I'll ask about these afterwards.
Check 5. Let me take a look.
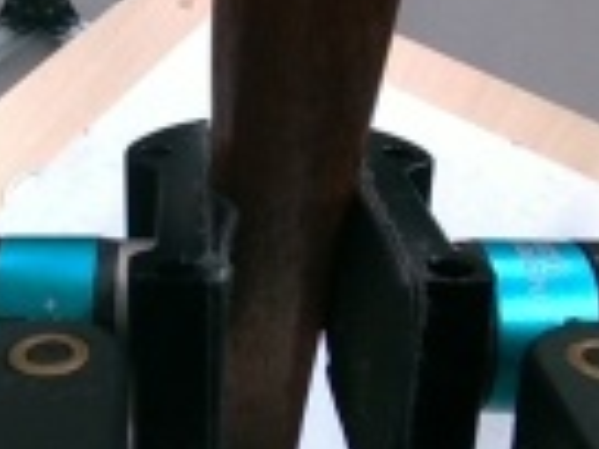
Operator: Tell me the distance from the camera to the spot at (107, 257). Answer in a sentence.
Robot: The estimated depth of the spot at (107, 257) from the camera is 8.3 cm.
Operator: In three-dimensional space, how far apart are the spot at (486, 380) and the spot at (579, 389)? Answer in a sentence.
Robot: The estimated distance from the spot at (579, 389) to the spot at (486, 380) is 1.2 cm.
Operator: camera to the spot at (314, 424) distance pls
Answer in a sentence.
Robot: From the lens, the spot at (314, 424) is about 51.8 cm away.
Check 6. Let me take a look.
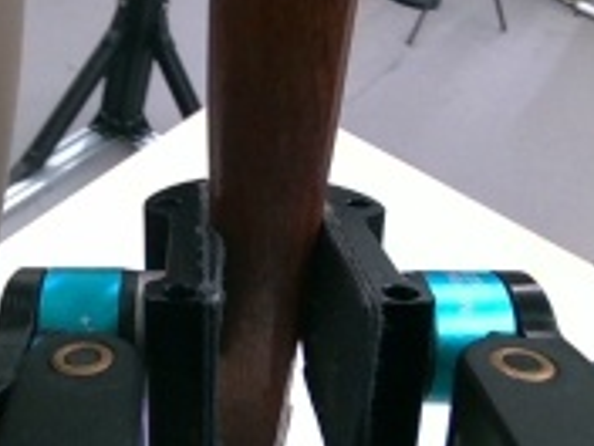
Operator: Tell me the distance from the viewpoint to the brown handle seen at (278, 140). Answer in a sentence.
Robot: The distance from the camera to the brown handle seen at (278, 140) is 8.1 cm.
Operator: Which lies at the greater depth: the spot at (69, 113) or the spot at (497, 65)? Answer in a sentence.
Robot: Of the spot at (69, 113) and the spot at (497, 65), the one sitting further away is the spot at (497, 65).
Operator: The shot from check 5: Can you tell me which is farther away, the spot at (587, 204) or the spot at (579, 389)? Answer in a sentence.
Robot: Comparing the spot at (579, 389) and the spot at (587, 204), the more distant object is the spot at (587, 204).
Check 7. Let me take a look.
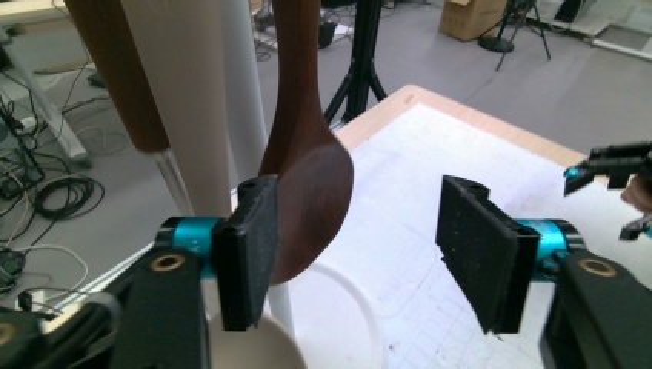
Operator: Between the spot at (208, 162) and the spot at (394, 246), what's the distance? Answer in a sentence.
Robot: The straight-line distance between the spot at (208, 162) and the spot at (394, 246) is 37.9 cm.
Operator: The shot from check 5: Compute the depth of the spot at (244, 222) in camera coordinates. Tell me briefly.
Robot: The camera depth at the spot at (244, 222) is 9.0 cm.
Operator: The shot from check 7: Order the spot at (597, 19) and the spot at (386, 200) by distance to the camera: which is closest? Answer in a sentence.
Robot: The spot at (597, 19) and the spot at (386, 200) differ in depth, and the closer of them is the spot at (386, 200).
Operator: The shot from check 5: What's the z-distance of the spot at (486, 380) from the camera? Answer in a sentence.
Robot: The distance between the lens and the spot at (486, 380) is 8.3 cm.
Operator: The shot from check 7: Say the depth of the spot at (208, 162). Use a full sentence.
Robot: The distance between the camera and the spot at (208, 162) comes out to 13.5 cm.
